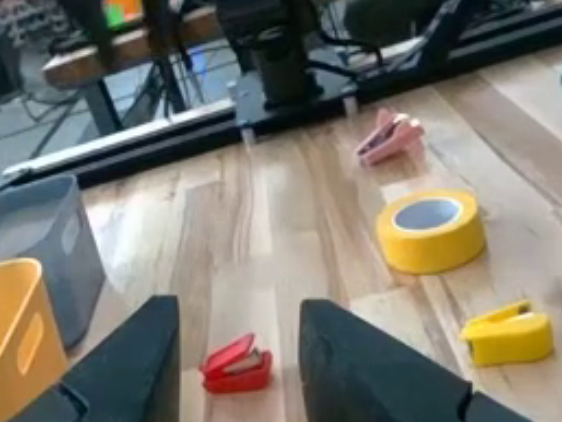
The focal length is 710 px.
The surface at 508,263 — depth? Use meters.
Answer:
0.430 metres
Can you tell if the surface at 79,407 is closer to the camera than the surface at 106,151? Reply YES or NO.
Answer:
YES
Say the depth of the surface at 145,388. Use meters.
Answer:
0.073 metres
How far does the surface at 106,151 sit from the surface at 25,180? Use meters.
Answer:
0.109 metres
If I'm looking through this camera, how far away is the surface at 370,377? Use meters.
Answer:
0.080 metres
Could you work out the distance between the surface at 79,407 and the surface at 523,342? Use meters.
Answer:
0.313 metres
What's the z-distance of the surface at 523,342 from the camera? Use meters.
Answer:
0.349 metres
